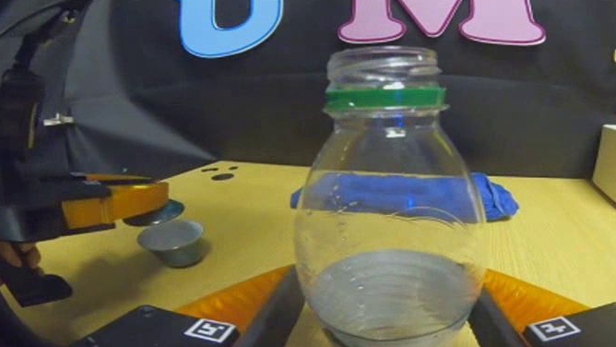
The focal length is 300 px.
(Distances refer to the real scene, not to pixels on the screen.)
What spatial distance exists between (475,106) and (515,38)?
0.17 m

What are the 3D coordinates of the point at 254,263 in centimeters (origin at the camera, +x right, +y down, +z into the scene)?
(-6.6, 11.6, 32.2)

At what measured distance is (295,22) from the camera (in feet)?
1.67

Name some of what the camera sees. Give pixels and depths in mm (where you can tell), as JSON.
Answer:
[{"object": "clear water bottle", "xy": [388, 221]}, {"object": "open grey-green teacup", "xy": [174, 241], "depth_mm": 321}]

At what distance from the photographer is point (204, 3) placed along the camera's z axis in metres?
0.55

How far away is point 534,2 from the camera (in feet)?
1.04

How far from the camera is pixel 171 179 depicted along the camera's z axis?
68.8 centimetres

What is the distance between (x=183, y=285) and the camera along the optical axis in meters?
0.28

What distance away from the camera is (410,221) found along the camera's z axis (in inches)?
3.17

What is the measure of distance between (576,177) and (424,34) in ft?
1.55

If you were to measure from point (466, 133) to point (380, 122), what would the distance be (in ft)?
1.63

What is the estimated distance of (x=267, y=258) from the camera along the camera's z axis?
331mm

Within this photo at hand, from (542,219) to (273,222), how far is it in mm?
401

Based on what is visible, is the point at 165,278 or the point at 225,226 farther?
the point at 225,226

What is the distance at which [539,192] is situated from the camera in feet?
1.33

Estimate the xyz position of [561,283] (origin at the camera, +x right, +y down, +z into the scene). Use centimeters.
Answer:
(24.0, 13.3, 19.1)

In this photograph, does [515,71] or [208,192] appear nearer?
[515,71]

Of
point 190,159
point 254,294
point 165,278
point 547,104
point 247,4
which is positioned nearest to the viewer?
point 254,294
